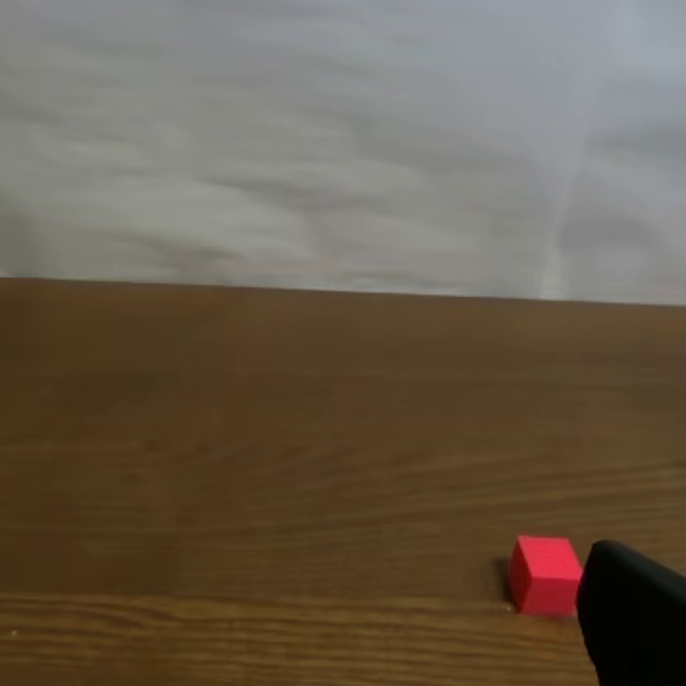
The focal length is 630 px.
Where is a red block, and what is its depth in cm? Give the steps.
Pixel: (544, 571)
Edge pixels: (543, 613), (547, 538)
Apparent size = sqrt((547 - 543)^2 + (613 - 538)^2) = 75 px
Physical size: about 3.6 cm
Depth = focal length * physical size / apparent size = 630 * 3.6 / 75 = 30.2 cm
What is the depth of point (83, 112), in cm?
56.6
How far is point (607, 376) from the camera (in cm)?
51.6
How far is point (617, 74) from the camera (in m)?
0.547
